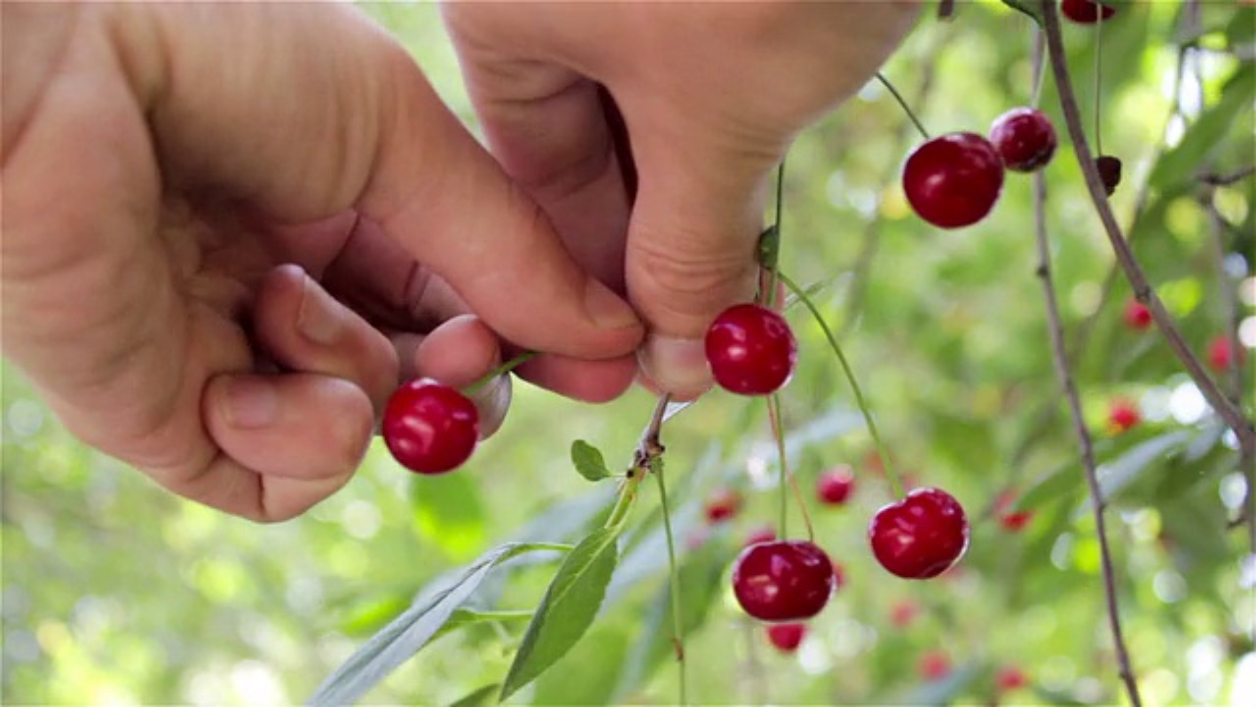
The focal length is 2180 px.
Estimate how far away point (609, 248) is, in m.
0.426
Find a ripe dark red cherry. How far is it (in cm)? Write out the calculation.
Location: (784, 580)
Opposite edges: (732, 582), (837, 578)
Apparent size = √((837 − 732)² + (582 − 578)²) = 105 px
True size ≈ 2.0 cm
Distance = focal length × true size / apparent size = 2180 × 2.0 / 105 = 41.5 cm
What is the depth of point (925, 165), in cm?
39.7
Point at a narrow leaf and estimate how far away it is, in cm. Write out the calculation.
Location: (566, 607)
Opposite edges: (503, 700), (617, 527)
Apparent size = √((617 − 503)² + (700 − 527)²) = 207 px
True size ≈ 3.7 cm
Distance = focal length × true size / apparent size = 2180 × 3.7 / 207 = 39.0 cm
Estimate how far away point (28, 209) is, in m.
0.344
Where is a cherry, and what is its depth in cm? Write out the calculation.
Location: (954, 179)
Opposite edges: (907, 199), (1001, 158)
Apparent size = √((1001 − 907)² + (199 − 158)²) = 103 px
True size ≈ 1.9 cm
Distance = focal length × true size / apparent size = 2180 × 1.9 / 103 = 40.2 cm
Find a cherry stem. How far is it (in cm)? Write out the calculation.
Location: (852, 383)
Opposite edges: (784, 273), (903, 495)
Apparent size = √((903 − 784)² + (495 − 273)²) = 252 px
True size ≈ 4.7 cm
Distance = focal length × true size / apparent size = 2180 × 4.7 / 252 = 40.7 cm
